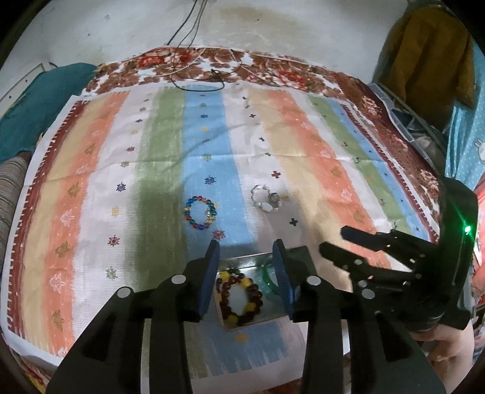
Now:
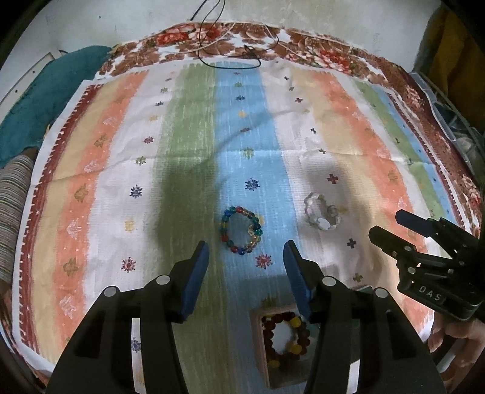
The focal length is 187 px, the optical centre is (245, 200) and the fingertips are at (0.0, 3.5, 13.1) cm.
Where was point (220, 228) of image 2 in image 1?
[184, 211]
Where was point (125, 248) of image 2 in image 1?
[110, 229]
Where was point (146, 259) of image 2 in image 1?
[127, 235]
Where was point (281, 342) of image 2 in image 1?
[237, 303]
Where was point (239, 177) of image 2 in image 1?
[200, 175]
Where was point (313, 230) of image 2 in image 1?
[258, 212]
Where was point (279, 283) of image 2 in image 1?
[232, 252]
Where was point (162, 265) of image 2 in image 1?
[139, 240]
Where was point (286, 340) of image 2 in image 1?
[242, 301]
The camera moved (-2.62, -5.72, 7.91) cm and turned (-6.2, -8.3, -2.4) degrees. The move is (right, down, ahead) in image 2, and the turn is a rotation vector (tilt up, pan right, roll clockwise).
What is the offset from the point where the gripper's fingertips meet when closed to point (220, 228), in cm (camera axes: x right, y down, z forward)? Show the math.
Match in image 1: (184, 211)
Lens distortion: small
Corrected for the turn = (184, 211) rotated by (6.2, 8.3, 2.4) degrees = (213, 189)
Parallax in y = 189 - 228 = -39 px
Pixels from centre = 189 - 200 = -11 px
Depth = (focal length * move down - pixels from centre * move ahead) / parallax = (187 * (-5.72) - (-11) * 7.91) / (-39) = (-1069.64 - (-87.01)) / (-39) = -982.63 / (-39) = 25.2 cm
Right of the camera = (x - centre x) * depth / focal length = (220 - 245) * 25.2 / 187 = -3.4 cm
Down from the camera = (y - centre y) * depth / focal length = (228 - 200) * 25.2 / 187 = 3.8 cm
Offset = (right, down, depth) - fingertips = (-3.4, 3.8, 25.2) - (0.0, 3.5, 13.1) = (-3.4, 0.3, 12.1) cm
Between the fingers? no
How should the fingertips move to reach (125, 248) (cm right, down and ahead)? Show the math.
Match in image 1: (110, 229)
Lens distortion: too large to triangulate
Estimated depth: about 21.7 cm
Right of the camera: about -17.0 cm
Down from the camera: about 6.9 cm
Offset = (right, down, depth) - fingertips = (-17.0, 6.9, 21.7) - (0.0, 3.5, 13.1) = (-17.0, 3.4, 8.6) cm
Between the fingers? no
